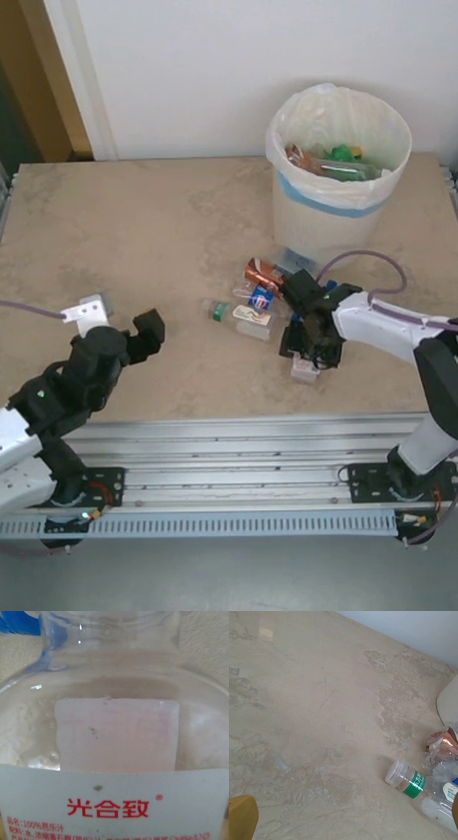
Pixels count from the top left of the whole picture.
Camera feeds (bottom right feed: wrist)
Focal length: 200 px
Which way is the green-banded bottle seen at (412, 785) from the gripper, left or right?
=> Right.
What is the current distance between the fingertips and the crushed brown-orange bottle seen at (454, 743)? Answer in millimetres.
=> 306mm.
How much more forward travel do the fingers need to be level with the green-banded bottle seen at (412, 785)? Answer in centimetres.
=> 15.3cm.
